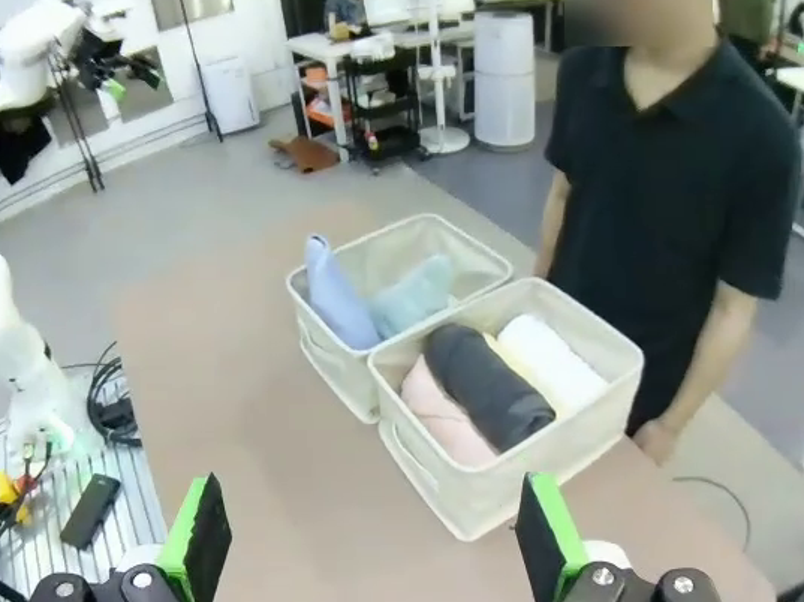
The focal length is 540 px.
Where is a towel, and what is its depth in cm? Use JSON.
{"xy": [508, 411], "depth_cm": 57.8}
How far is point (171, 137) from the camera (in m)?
4.03
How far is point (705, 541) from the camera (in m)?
0.55
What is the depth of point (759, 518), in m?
1.36
